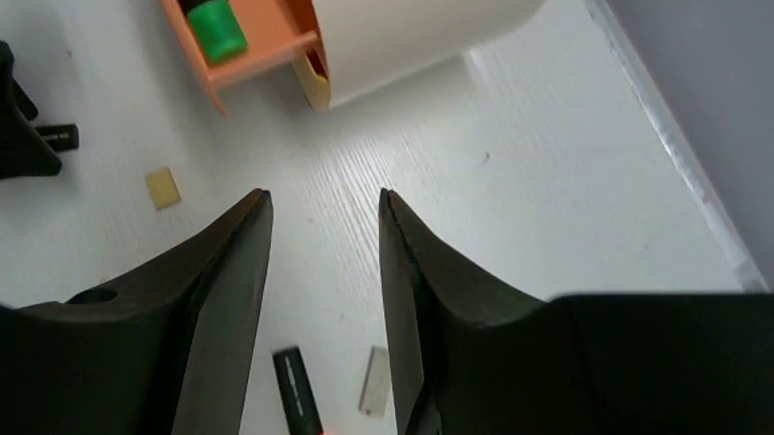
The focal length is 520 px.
**What's the spacing between the jaw tips and the orange-capped marker? [inches]**
The fingertips are 13.8 inches from the orange-capped marker.

**Depth to the tan eraser @ (162, 183), please. [inches]**
Approximately 18.4 inches.

**The gripper needs to line up with the tan eraser @ (162, 183); what side-to-side move does that take? [inches]**
It's 6.3 inches left.

